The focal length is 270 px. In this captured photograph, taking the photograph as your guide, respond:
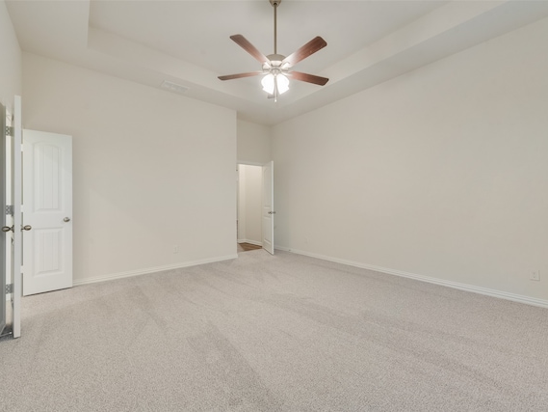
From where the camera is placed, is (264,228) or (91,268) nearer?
(91,268)

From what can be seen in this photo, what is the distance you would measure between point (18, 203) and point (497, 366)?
3.85m

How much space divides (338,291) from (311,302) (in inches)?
21.2

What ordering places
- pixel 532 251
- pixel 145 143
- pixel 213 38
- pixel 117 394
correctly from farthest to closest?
1. pixel 145 143
2. pixel 213 38
3. pixel 532 251
4. pixel 117 394

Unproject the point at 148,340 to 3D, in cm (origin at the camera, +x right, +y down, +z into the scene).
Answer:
(-104, 111, 224)

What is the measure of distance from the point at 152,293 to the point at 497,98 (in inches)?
190

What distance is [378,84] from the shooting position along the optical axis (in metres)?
4.32

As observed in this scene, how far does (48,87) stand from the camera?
3596 millimetres

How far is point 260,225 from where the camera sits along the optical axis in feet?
24.0

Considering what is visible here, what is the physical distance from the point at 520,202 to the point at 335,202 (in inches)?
106

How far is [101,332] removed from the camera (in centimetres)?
239

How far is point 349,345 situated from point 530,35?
3.84 m

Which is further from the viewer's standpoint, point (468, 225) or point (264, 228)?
point (264, 228)

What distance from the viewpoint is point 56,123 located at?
3.63 m

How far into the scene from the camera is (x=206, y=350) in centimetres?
207

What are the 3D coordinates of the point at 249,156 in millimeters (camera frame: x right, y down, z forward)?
(-563, -1165, 6335)

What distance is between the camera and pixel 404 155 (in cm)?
403

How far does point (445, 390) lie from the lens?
159cm

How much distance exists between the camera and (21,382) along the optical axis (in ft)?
5.68

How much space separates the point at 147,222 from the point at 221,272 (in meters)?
1.45

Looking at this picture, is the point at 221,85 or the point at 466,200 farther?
the point at 221,85

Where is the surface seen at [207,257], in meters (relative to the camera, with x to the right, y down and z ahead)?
(-1.25, 0.96, 5.05)

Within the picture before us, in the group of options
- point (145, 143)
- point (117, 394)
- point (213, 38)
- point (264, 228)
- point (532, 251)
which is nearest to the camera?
point (117, 394)
